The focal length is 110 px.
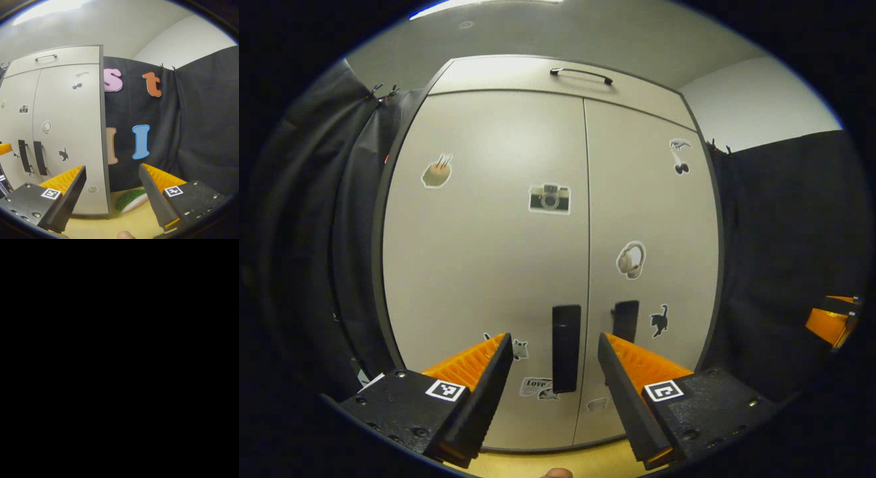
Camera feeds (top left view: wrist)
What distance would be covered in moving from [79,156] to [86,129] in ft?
0.34

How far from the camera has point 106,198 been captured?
318 millimetres

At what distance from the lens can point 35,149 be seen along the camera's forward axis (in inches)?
9.45

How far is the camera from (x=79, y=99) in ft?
1.08

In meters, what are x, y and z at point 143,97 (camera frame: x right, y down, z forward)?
(0.184, -0.187, 0.777)

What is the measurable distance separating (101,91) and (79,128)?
6.36 inches

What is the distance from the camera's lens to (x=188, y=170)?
2.249 feet

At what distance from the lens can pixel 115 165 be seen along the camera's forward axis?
0.74 m

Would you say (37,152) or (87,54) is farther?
(87,54)

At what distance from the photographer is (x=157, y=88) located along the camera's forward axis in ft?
2.67

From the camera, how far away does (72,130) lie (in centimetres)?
31.2

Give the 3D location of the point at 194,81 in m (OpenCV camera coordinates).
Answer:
(0.634, -0.365, 0.680)

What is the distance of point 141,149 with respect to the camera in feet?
2.55

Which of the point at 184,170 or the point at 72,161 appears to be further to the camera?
the point at 184,170

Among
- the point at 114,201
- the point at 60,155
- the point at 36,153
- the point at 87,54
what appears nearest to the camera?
the point at 36,153

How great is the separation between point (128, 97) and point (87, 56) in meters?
0.46

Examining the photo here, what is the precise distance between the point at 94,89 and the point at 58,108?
140mm

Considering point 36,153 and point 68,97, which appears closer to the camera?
point 36,153

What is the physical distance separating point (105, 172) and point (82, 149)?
0.412ft

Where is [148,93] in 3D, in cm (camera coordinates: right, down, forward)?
(22.9, -23.3, 78.7)

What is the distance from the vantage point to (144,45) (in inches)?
54.83

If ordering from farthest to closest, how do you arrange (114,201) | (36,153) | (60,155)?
1. (114,201)
2. (60,155)
3. (36,153)

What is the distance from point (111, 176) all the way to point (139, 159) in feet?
0.89
